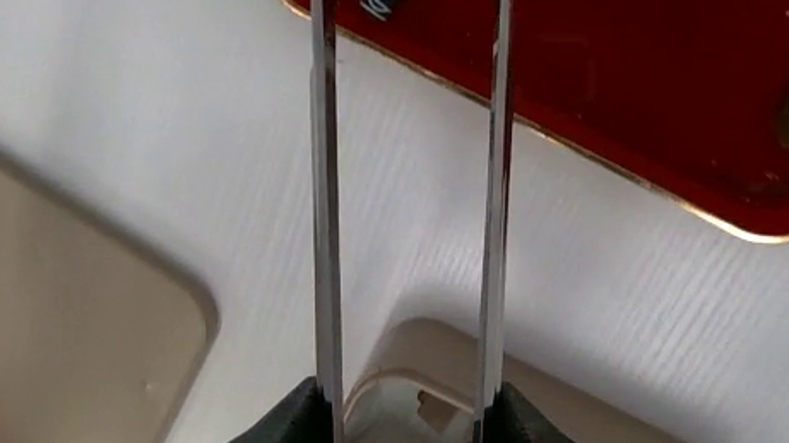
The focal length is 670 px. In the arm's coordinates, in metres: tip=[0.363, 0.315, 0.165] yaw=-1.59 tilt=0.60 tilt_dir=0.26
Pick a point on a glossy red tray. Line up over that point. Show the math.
Glossy red tray: at (666, 47)
Going straight down, the gripper lands at: (476, 253)
Gap right in the image ≈ 0.068 m
Gap up in the image ≈ 0.082 m
Image right, in the arm's axes = (cos(yaw), sin(yaw)) = (cos(-1.59), sin(-1.59)) = (-0.019, -1.000)
Image up, in the arm's axes = (-sin(yaw), cos(yaw)) = (1.000, -0.019)
Move = gap right · image right + gap up · image up = 0.068 · (-0.019, -1.000) + 0.082 · (1.000, -0.019) = (0.081, -0.070) m
Goal = tip + move = (0.363, 0.315) + (0.081, -0.070) = (0.444, 0.245) m
Distance to move = √(0.081² + (-0.070)²) = 0.107 m
Lined up before the move (within 0.02 m)? 0.107 ≥ 0.02, so no
